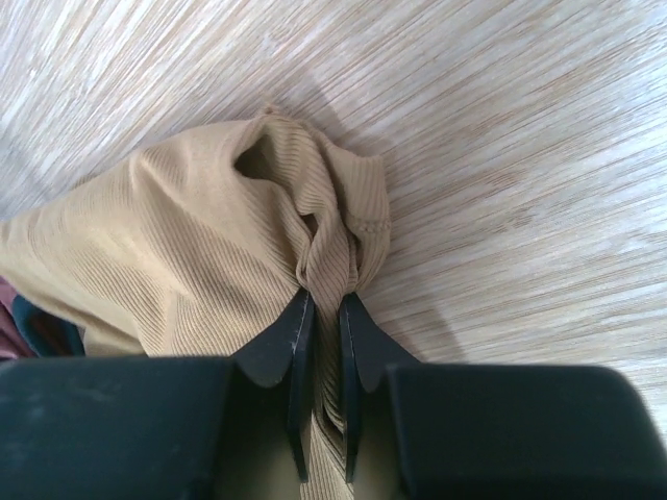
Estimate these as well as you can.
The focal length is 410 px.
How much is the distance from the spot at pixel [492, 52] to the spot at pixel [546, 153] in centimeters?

3.0 centimeters

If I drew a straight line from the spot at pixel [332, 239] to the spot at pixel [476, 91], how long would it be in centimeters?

5.9 centimeters

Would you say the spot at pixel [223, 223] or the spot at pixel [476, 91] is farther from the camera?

The spot at pixel [223, 223]

